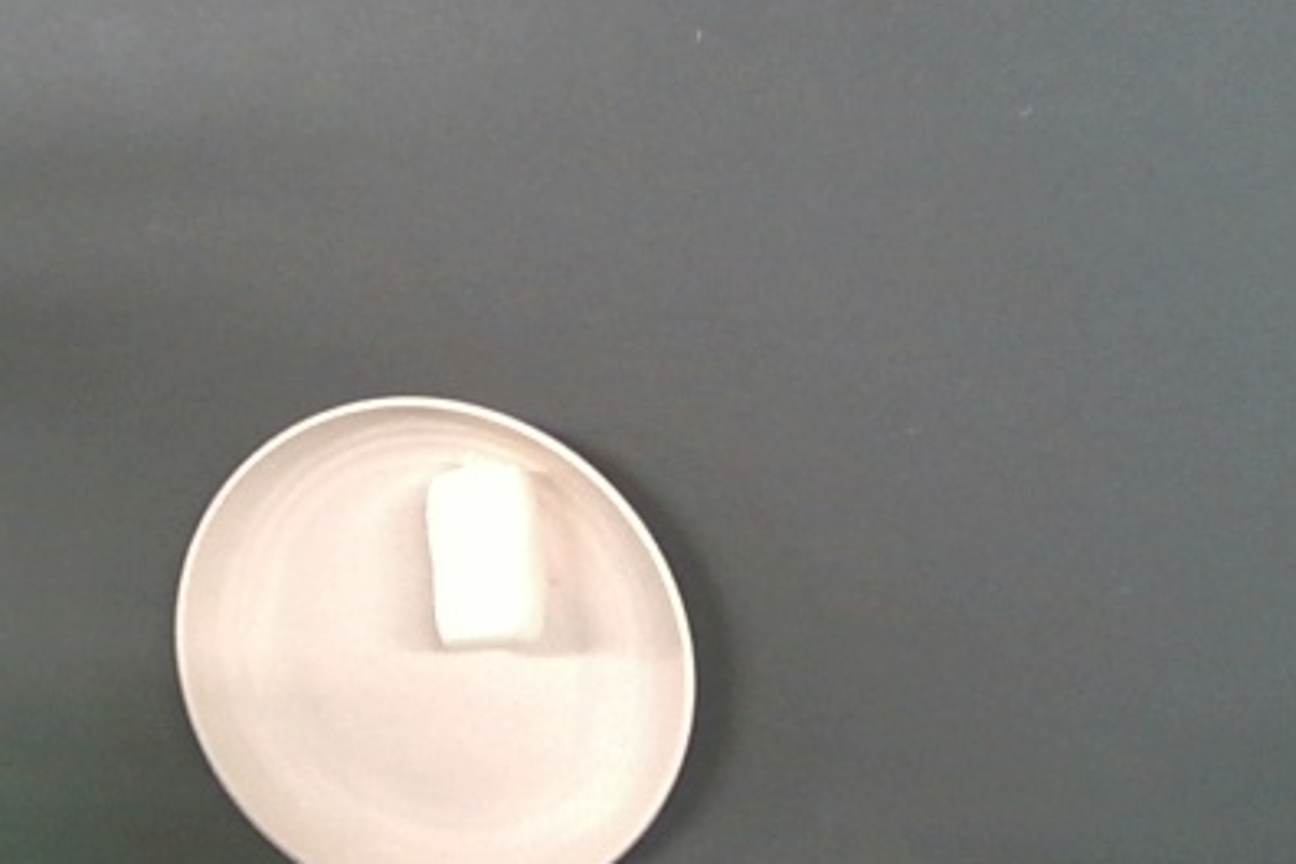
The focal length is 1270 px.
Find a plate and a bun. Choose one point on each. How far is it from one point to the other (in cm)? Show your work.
Plate: pixel (387, 770), depth: about 49.2 cm
Bun: pixel (486, 558), depth: about 42.4 cm
Offset in the image plane: about 9.4 cm
Depth offset = 49.2 - 42.4 = 6.8 cm
Distance = sqrt(offset in the image plane^2 + depth offset^2) = sqrt(9.4^2 + 6.8^2) = 11.6 cm
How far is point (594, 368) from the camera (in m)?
0.448
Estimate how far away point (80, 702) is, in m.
0.522
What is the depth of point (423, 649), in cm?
48.0
